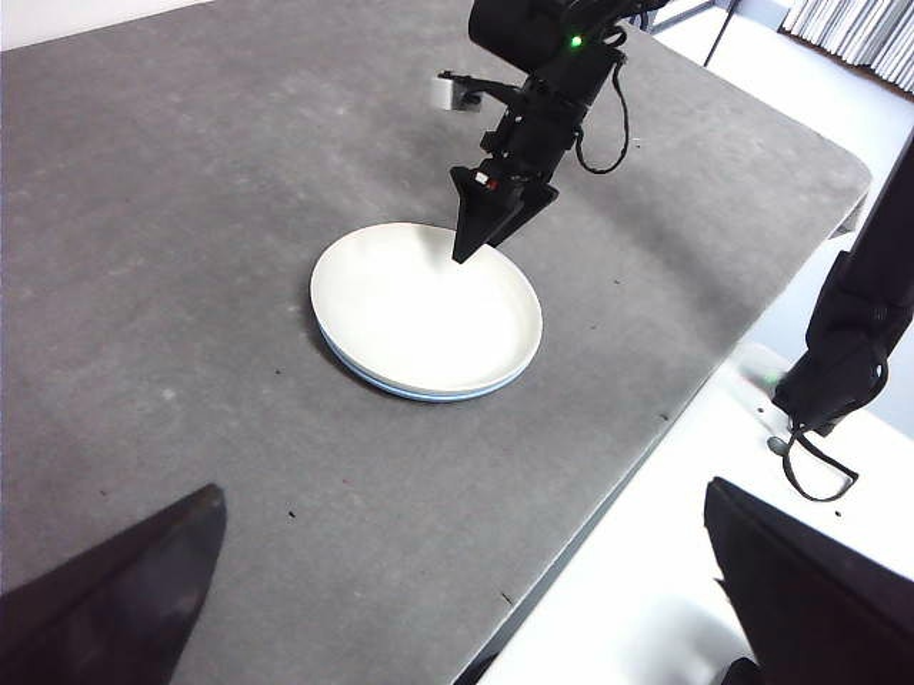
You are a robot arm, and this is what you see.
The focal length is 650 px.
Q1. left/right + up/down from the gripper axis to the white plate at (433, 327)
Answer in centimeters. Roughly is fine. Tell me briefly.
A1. Go 3 centimeters left and 12 centimeters down.

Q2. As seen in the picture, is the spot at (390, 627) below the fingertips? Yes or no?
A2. Yes.

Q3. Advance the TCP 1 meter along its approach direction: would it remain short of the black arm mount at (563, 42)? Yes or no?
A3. no

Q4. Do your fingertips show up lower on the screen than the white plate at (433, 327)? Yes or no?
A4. Yes.

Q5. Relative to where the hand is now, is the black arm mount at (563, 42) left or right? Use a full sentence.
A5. Relative to my fingers, the black arm mount at (563, 42) is on my right.

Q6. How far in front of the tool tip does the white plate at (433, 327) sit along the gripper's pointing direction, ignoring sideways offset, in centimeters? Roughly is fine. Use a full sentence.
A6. Ignoring sideways offset, the white plate at (433, 327) is ahead of the fingertips along the approach axis by 43 centimeters.

